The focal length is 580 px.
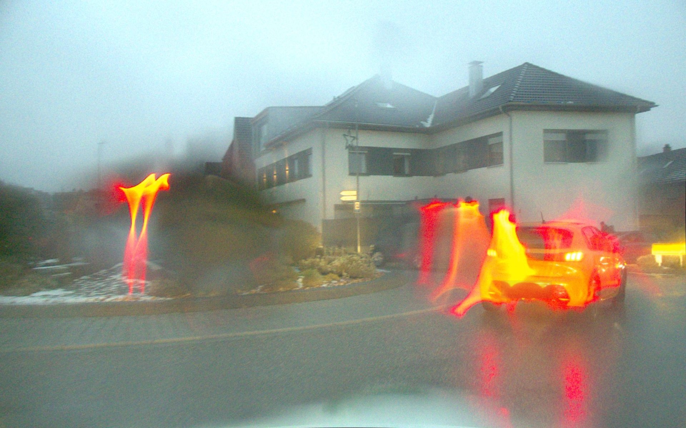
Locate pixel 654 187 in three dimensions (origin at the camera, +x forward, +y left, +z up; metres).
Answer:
(56.92, -30.14, 2.15)

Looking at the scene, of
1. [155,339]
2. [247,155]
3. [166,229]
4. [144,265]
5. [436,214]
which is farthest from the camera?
[247,155]

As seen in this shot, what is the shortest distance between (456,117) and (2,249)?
88.6 feet

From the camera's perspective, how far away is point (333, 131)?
114 feet

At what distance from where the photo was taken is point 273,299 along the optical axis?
32.3 feet

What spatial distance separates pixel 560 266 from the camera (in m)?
8.23

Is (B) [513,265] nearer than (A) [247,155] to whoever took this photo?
Yes

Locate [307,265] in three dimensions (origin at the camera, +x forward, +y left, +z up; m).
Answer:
(13.12, 0.93, -1.20)

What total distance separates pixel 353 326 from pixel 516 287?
2486 millimetres

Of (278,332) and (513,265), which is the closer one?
(278,332)

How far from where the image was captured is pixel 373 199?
116 ft

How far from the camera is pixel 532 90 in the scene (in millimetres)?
30705

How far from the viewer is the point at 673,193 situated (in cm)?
5370

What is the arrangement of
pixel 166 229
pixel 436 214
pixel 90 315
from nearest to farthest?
pixel 90 315 → pixel 166 229 → pixel 436 214

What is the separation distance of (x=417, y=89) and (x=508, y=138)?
1424cm

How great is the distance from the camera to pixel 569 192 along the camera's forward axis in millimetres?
30477

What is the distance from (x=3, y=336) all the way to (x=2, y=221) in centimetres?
447

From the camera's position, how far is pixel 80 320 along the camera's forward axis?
8.16 metres

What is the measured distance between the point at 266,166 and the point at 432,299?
35.8 metres

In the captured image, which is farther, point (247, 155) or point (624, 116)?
point (247, 155)

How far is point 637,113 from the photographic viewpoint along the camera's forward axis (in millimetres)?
31455

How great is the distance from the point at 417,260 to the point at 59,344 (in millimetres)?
15552

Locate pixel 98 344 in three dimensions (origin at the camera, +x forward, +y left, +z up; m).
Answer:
(6.71, 2.91, -1.49)
